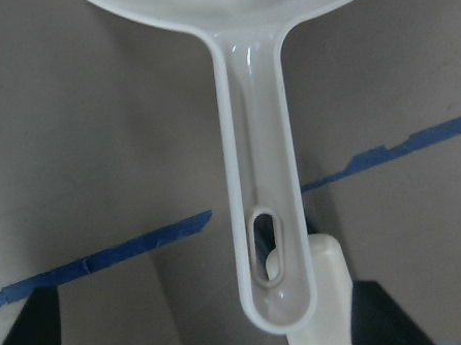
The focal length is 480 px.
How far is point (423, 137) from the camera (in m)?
0.289
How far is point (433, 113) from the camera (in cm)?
28.9
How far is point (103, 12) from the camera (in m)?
0.275
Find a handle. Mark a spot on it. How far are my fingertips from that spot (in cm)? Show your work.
Where the fingertips would meet: at (201, 296), depth ≈ 16.0 cm
Handle: at (260, 168), depth ≈ 20.9 cm
Forward = object depth - fingertip depth = 20.9 - 16.0 = 4.9 cm
Right of the fingertips ≈ 3.0 cm
Down from the fingertips ≈ -3.8 cm
Straight-line distance = √(forward² + right² + down²) = √(4.9² + 3.0² + (-3.8)²) = 6.9 cm
